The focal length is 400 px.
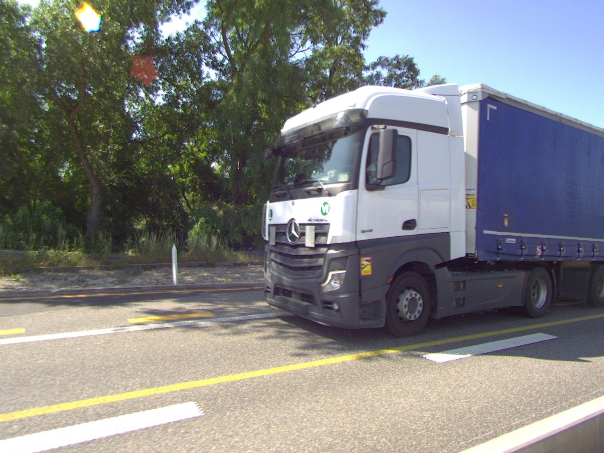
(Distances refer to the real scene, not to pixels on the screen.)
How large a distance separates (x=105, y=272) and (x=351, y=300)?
28.7 ft

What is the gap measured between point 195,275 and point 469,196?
345 inches

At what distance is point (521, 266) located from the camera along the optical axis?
8.92 metres

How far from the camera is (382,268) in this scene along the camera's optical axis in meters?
6.17

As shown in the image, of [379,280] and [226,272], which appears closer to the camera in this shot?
[379,280]

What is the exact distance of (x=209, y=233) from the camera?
61.8ft

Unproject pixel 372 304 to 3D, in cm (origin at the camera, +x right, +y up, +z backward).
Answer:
(107, -114, -621)

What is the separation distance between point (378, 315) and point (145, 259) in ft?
33.4

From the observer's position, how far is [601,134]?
9.75 meters

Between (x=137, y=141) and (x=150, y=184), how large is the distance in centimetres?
570

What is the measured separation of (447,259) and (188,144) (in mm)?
21199

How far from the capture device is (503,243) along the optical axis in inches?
298

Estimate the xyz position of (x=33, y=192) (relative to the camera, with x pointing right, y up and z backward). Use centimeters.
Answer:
(-1153, 140, -1667)

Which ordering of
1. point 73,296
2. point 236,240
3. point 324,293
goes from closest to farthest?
point 324,293 < point 73,296 < point 236,240

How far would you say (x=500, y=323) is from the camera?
7357mm

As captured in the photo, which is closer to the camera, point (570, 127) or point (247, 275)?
point (570, 127)

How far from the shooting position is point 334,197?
689 centimetres

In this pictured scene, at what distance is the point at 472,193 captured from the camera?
7060 mm

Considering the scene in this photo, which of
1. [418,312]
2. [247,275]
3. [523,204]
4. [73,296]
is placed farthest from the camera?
[247,275]

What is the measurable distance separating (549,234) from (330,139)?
195 inches

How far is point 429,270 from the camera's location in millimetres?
6474

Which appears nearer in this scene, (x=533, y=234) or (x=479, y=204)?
(x=479, y=204)

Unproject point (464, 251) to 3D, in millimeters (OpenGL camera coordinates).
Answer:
(2725, -405, -6978)
